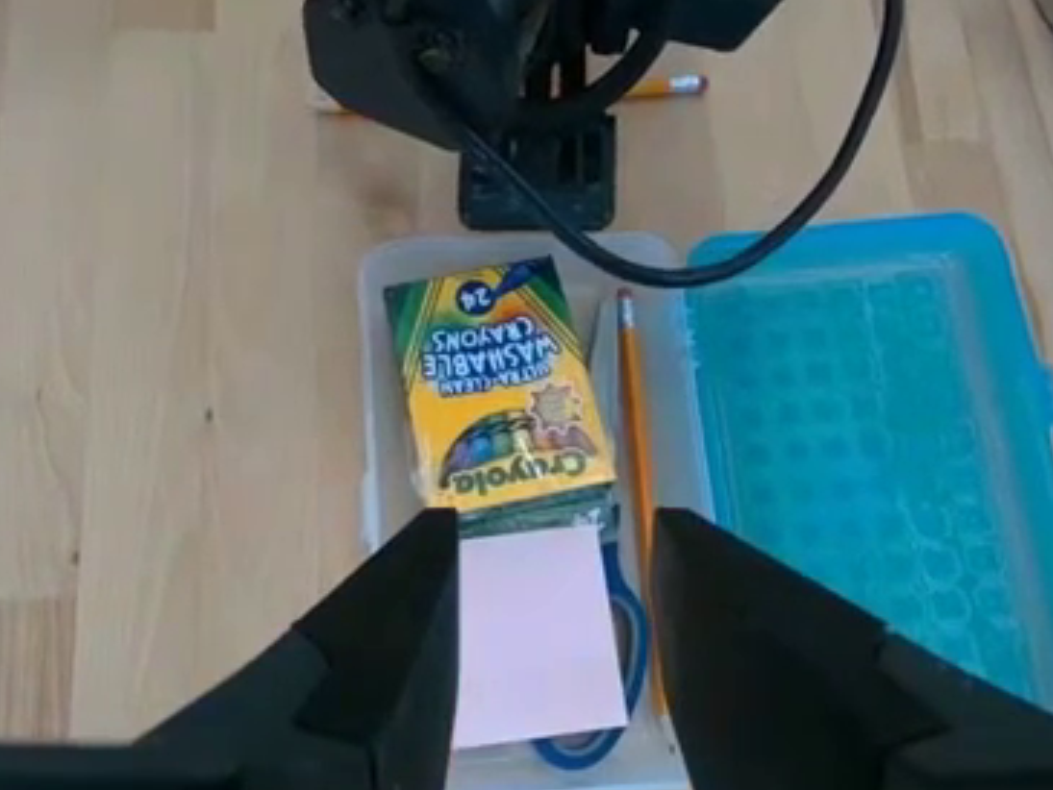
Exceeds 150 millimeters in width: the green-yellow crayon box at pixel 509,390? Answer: no
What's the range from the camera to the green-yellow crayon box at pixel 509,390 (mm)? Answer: about 361 millimeters
